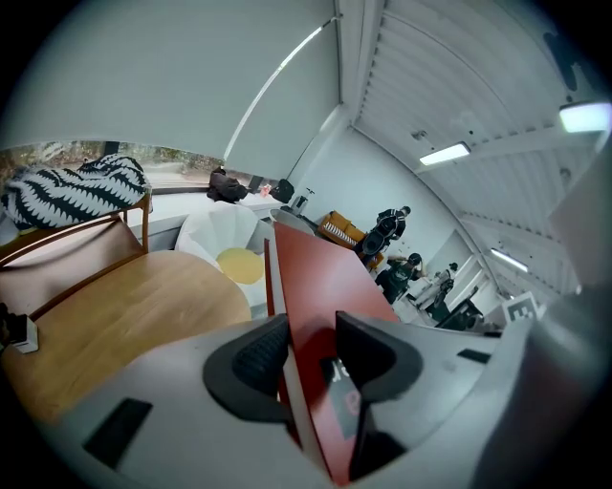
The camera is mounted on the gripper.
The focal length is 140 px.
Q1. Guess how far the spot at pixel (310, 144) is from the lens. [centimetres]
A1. The spot at pixel (310, 144) sits about 242.3 cm away.

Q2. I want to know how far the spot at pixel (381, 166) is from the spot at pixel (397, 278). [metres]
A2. About 2.714 m.

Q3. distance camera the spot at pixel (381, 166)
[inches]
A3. Depth: 124.2 in.

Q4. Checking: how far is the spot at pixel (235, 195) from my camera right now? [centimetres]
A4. Depth: 122.7 cm.

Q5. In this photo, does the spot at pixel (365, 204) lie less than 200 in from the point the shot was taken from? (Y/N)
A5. Y

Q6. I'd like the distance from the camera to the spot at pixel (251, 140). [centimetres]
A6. Somewhere near 115.2 cm.

